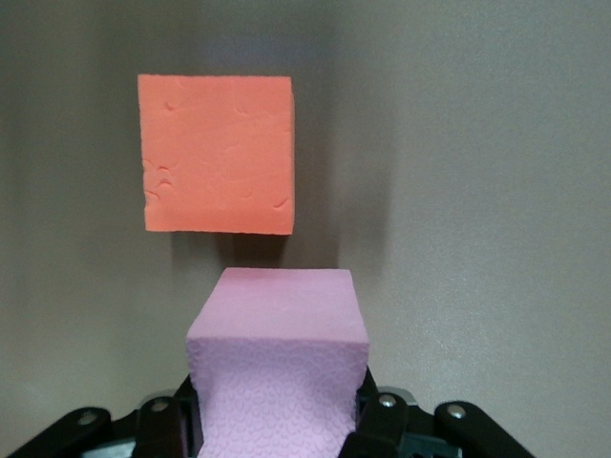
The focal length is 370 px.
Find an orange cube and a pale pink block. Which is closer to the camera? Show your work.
Orange cube: pixel (217, 133), depth ≈ 14.8 cm
Pale pink block: pixel (279, 343), depth ≈ 12.0 cm
Compare the depths: 12.0 < 14.8
Closer: pale pink block
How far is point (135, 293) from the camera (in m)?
0.227
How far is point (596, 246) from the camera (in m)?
0.189
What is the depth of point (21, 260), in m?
0.234
